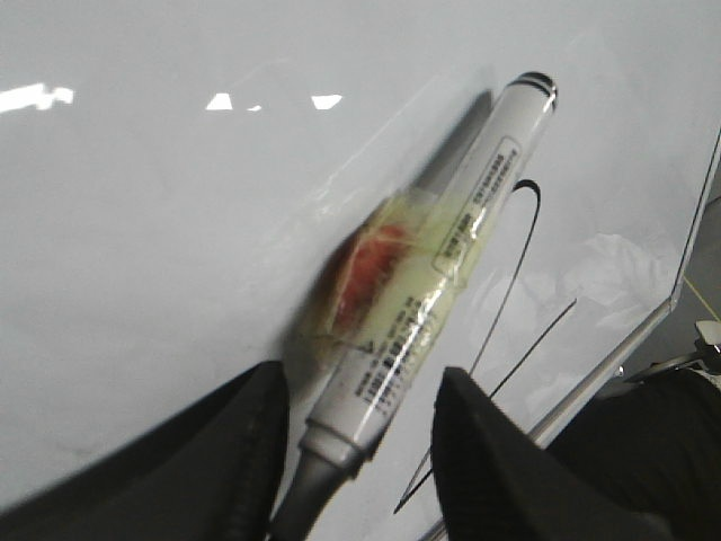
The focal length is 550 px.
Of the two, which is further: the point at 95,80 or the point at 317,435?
the point at 317,435

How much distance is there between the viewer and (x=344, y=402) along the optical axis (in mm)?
107

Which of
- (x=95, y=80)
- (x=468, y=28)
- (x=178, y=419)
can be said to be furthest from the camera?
(x=468, y=28)

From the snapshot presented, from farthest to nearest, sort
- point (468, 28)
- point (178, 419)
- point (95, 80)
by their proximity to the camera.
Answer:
point (468, 28) → point (178, 419) → point (95, 80)

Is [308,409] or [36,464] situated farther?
[308,409]

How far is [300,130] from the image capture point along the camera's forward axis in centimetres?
9.4

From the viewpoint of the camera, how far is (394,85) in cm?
11.0

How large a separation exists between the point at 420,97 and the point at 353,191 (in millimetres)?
25

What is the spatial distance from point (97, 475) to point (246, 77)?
0.216 feet

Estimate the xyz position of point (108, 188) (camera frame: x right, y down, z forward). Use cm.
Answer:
(-3.3, -0.8, 7.3)

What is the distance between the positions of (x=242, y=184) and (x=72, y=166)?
0.082ft

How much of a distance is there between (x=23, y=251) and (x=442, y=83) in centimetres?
8.7

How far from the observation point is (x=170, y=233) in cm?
8.1

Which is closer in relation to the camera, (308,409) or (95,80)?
(95,80)

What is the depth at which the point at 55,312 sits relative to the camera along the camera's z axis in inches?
2.94

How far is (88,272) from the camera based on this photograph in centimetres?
7.5

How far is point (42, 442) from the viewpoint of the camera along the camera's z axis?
80 millimetres

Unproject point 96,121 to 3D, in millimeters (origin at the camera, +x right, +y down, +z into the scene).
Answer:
(-33, -16, 70)

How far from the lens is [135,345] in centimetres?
8.4

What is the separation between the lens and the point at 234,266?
0.093 meters

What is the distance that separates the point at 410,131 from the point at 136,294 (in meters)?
0.065

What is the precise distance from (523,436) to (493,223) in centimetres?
4.6

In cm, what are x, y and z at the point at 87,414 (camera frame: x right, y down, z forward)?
(-4.1, 2.5, 8.3)
